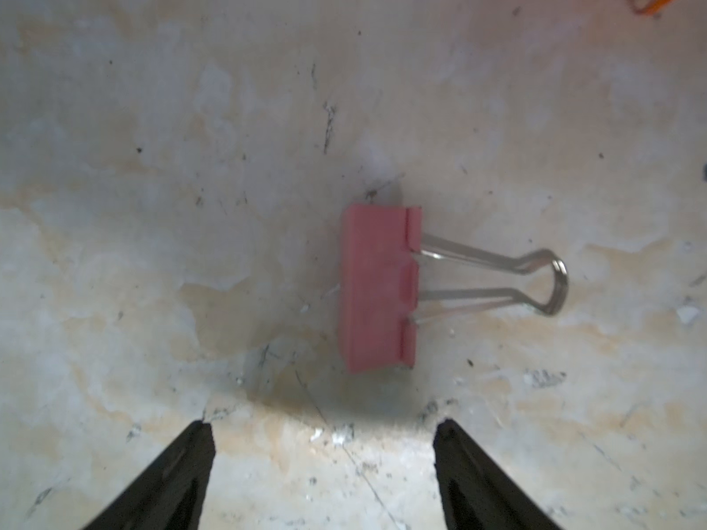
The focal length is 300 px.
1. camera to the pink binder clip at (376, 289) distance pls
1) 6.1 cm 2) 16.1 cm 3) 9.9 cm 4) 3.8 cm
3
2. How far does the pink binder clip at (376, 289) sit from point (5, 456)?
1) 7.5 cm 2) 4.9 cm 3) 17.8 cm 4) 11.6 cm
3
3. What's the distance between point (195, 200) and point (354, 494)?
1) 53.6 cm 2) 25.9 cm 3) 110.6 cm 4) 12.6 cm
4
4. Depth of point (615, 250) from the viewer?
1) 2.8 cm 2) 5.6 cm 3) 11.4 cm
3
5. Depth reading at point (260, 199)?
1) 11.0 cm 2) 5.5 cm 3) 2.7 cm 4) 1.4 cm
1
